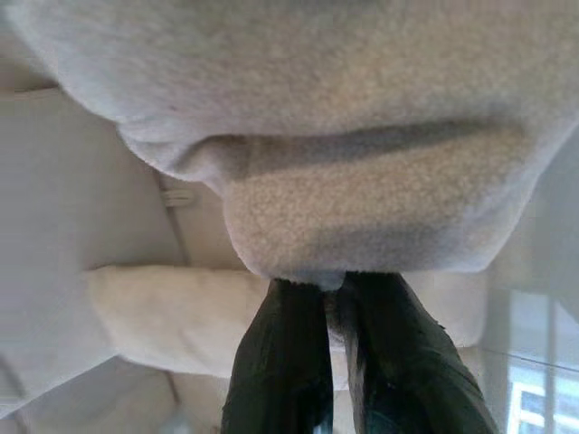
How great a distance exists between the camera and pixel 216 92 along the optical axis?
0.187 feet

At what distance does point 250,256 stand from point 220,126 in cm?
2.3

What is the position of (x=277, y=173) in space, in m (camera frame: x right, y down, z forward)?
(-0.003, -0.007, 0.063)

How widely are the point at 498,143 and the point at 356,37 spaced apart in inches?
1.05

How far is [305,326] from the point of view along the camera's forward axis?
0.197 feet

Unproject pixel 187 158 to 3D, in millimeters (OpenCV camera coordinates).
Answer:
(-19, -11, 69)

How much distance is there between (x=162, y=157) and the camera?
0.07 meters

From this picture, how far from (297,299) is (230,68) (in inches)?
1.49

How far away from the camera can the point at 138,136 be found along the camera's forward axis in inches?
2.70

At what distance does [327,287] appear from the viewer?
6.8cm

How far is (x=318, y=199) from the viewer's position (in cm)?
6.1

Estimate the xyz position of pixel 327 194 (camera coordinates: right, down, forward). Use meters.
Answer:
(0.006, -0.004, 0.061)

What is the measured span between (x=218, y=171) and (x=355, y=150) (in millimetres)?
25

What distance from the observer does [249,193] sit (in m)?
0.07

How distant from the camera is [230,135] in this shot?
0.07 metres

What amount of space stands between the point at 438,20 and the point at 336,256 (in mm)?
38

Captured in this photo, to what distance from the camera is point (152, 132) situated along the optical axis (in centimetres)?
6.6
